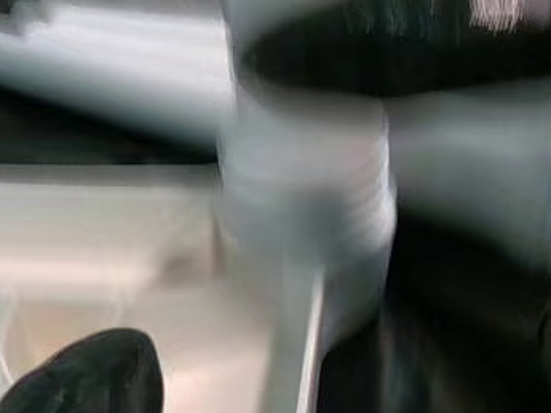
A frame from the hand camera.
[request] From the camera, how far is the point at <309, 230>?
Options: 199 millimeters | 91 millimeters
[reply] 199 millimeters
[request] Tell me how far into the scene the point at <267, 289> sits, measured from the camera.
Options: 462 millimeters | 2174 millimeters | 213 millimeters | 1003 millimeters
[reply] 213 millimeters
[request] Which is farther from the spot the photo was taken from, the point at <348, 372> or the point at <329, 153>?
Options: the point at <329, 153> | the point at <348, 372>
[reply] the point at <348, 372>
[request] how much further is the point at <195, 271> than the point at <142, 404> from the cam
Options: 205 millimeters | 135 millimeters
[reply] 135 millimeters
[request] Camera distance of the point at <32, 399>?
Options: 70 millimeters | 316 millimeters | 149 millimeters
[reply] 70 millimeters
